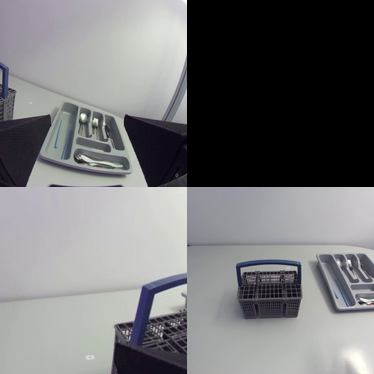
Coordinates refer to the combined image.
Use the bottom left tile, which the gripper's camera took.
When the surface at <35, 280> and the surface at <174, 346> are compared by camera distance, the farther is the surface at <35, 280>.
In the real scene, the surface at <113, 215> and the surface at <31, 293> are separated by 16 inches, point to point.
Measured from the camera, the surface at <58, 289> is 32 inches away.
